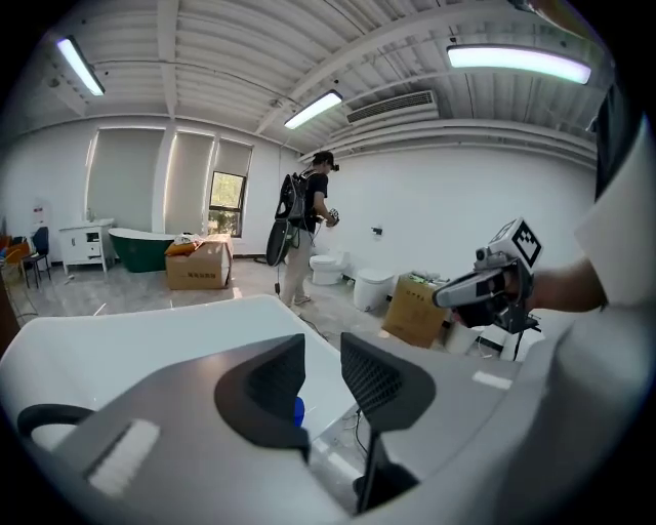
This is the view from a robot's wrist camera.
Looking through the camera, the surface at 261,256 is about 375 centimeters away.
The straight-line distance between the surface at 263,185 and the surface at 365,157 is 238 centimeters.
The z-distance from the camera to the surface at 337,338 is 146 centimeters.
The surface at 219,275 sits 176 centimeters from the camera.
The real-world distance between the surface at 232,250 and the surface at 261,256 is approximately 170 centimeters.
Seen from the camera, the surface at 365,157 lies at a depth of 275 centimeters.
